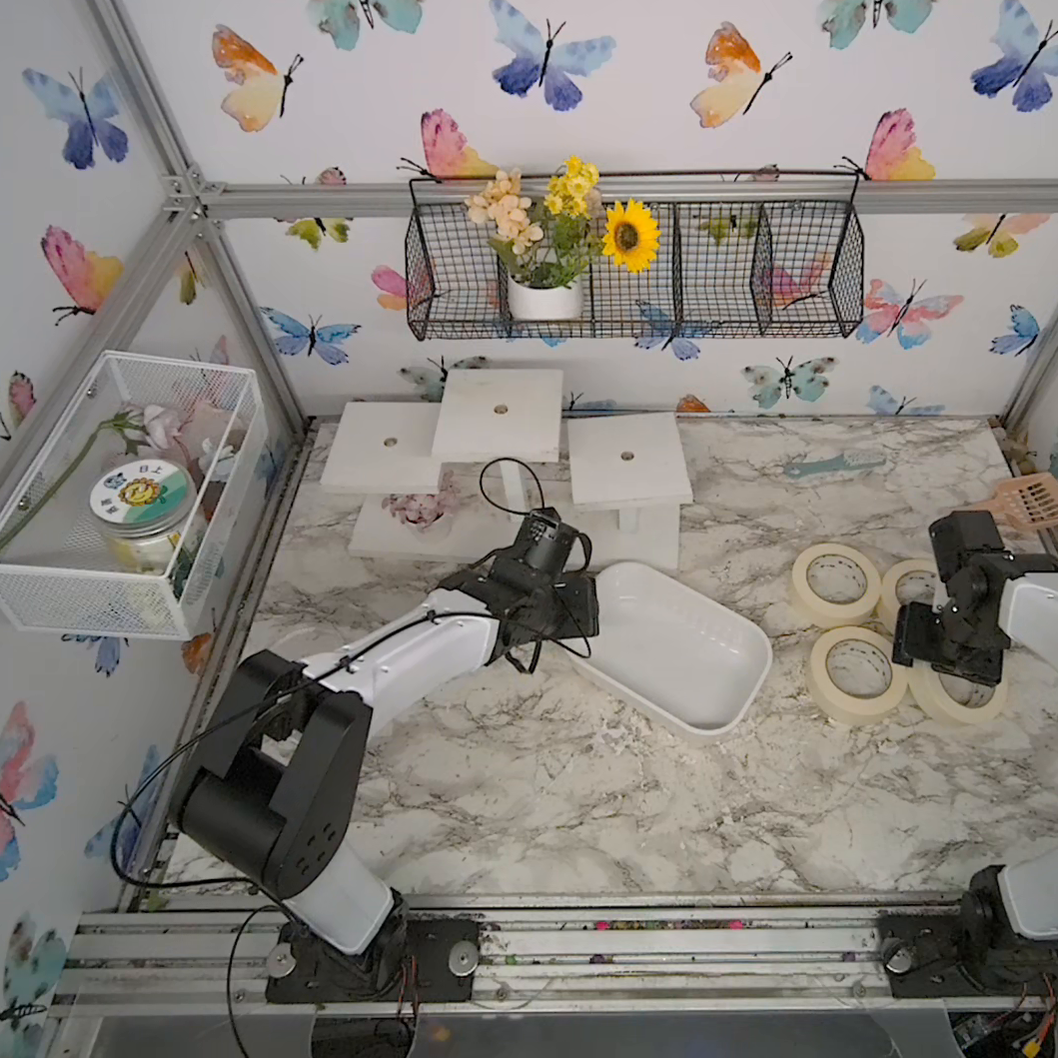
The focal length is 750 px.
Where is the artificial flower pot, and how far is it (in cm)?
(550, 231), 88.0 cm
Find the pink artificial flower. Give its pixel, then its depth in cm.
(418, 509), 98.8 cm
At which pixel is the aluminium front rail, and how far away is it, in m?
(118, 958), 0.766 m
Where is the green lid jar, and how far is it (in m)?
(139, 509), 0.654 m
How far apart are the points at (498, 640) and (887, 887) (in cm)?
51.2
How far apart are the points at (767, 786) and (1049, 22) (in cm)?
90.6
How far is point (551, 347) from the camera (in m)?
1.179
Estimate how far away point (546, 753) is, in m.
0.891
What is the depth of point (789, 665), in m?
0.960
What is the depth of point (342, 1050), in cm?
72.4
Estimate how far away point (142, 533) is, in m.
0.656
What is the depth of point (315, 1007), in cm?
72.7
